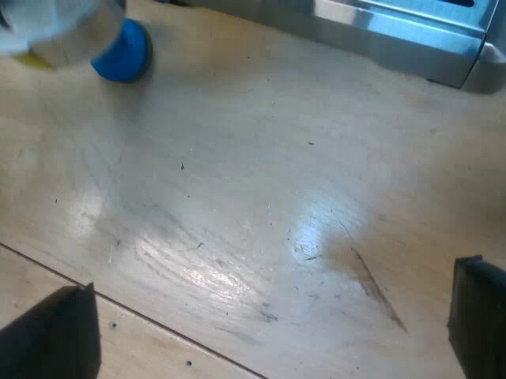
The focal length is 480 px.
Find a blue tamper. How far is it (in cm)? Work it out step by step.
Pixel: (122, 50)
Opposite edges: (108, 80), (146, 31)
Span in the image = √((146 − 108)² + (80 − 31)²) = 62 px
Real span ≈ 5.0 cm
Distance from the camera = focal length × real span ÷ span in the image = 480 × 5.0 ÷ 62 = 38.7 cm
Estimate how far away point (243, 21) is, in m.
0.37
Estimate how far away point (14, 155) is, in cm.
42.0
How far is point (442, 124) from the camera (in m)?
0.34
